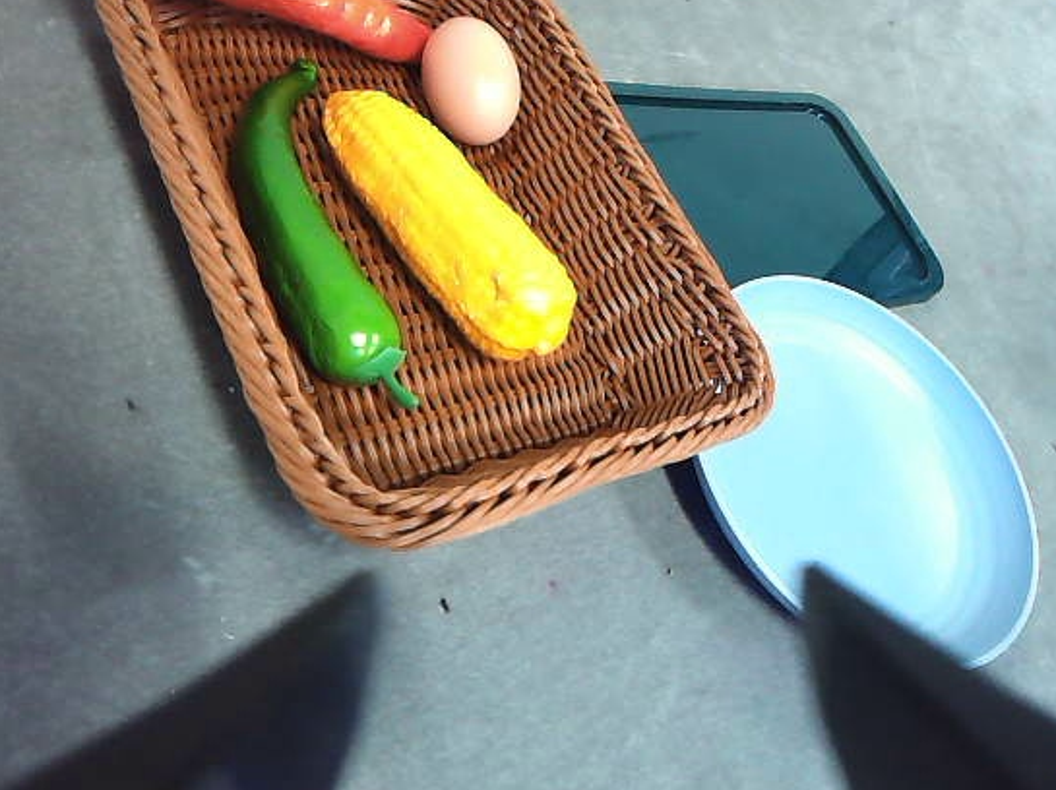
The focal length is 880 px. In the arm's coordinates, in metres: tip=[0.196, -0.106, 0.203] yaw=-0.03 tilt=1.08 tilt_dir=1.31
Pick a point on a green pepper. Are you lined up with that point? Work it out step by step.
Green pepper: at (310, 260)
Where the gripper would land if lowered vertically: below the picture
Error right in the picture: about -0.051 m
Error up in the picture: about 0.168 m
Picture right, in the arm's axes = (cos(yaw), sin(yaw)) = (cos(-0.03), sin(-0.03)) = (1.000, -0.030)
Picture up, in the arm's axes = (-sin(yaw), cos(yaw)) = (0.030, 1.000)
Move = error right * picture right + error up * picture up = -0.051 * (1.000, -0.030) + 0.168 * (0.030, 1.000) = (-0.046, 0.170) m
New position = tip + move = (0.196, -0.106) + (-0.046, 0.170) = (0.150, 0.064) m
Length of the move = sqrt((-0.046)^2 + 0.170^2) = 0.176 m
Lined up (within 0.02 m)? 0.176 >= 0.02, so no
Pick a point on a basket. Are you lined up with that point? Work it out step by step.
Basket: at (704, 421)
Where the gripper would land if lowered vertically: below the picture
Error right in the picture: about 0.095 m
Error up in the picture: about 0.134 m
Picture right, in the arm's axes = (cos(yaw), sin(yaw)) = (cos(-0.03), sin(-0.03)) = (1.000, -0.030)
Picture up, in the arm's axes = (-sin(yaw), cos(yaw)) = (0.030, 1.000)
Move = error right * picture right + error up * picture up = 0.095 * (1.000, -0.030) + 0.134 * (0.030, 1.000) = (0.099, 0.131) m
New position = tip + move = (0.196, -0.106) + (0.099, 0.131) = (0.295, 0.025) m
Length of the move = sqrt(0.099^2 + 0.131^2) = 0.164 m
Lined up (within 0.02 m)? 0.164 >= 0.02, so no
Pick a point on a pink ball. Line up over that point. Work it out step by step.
Pink ball: at (471, 76)
Where the gripper would land if lowered vertically: below the picture
Error right in the picture: about -0.008 m
Error up in the picture: about 0.289 m
Picture right, in the arm's axes = (cos(yaw), sin(yaw)) = (cos(-0.03), sin(-0.03)) = (1.000, -0.030)
Picture up, in the arm's axes = (-sin(yaw), cos(yaw)) = (0.030, 1.000)
Move = error right * picture right + error up * picture up = -0.008 * (1.000, -0.030) + 0.289 * (0.030, 1.000) = (0.001, 0.289) m
New position = tip + move = (0.196, -0.106) + (0.001, 0.289) = (0.197, 0.183) m
Length of the move = sqrt(0.001^2 + 0.289^2) = 0.289 m
Lined up before the move (within 0.02 m)? 0.289 >= 0.02, so no
